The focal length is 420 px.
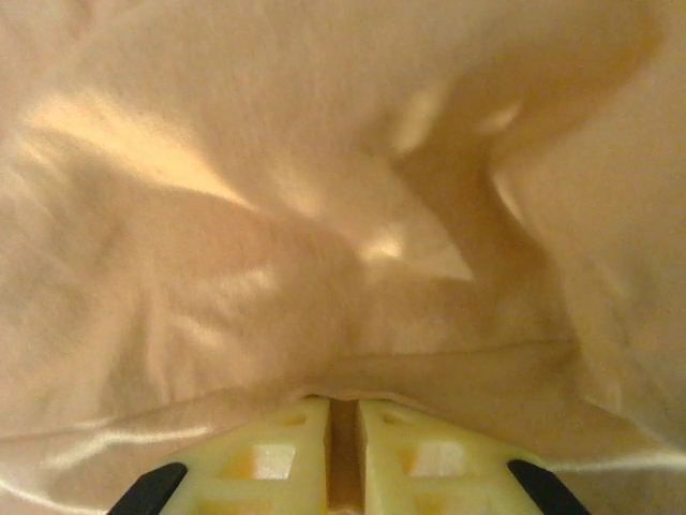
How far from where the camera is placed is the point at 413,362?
8.6 cm

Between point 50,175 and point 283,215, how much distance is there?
5.3 centimetres

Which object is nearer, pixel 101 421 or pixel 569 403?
pixel 569 403

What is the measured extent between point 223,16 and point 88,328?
0.243 ft

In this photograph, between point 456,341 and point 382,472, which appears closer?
point 382,472

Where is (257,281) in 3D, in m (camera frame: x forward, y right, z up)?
(0.089, -0.017, -0.005)

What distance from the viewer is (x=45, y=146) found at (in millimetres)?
88

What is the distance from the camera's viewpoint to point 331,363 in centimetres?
9.0

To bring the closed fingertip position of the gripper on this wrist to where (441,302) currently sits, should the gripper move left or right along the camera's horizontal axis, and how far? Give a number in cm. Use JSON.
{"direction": "right", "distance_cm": 1.9}

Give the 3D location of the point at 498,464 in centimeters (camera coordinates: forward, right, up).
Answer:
(6.2, 2.4, -3.0)

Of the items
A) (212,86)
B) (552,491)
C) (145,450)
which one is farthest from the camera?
(145,450)

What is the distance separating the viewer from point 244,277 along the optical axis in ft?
0.29

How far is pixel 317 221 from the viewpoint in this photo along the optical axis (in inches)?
3.18

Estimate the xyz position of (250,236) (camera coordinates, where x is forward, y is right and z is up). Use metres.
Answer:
(0.087, -0.018, 0.005)

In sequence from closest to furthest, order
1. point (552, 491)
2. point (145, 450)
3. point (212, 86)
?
1. point (552, 491)
2. point (212, 86)
3. point (145, 450)

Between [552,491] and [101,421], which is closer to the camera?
[552,491]

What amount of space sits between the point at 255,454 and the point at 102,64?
7.6 cm

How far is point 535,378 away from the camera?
0.08 meters

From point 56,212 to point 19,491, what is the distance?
0.07 m

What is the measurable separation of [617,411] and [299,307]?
0.206 ft

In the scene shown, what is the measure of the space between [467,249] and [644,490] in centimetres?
5.5

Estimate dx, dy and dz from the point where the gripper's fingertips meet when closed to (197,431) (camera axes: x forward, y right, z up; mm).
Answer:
(2, -33, -4)

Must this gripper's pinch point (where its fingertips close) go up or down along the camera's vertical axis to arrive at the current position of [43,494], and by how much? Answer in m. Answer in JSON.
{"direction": "down", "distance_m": 0.025}

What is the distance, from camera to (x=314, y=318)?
87 mm

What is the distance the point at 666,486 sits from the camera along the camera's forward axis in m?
0.08

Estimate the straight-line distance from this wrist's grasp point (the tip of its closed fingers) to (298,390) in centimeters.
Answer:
1.2

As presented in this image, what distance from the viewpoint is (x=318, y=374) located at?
3.59 inches
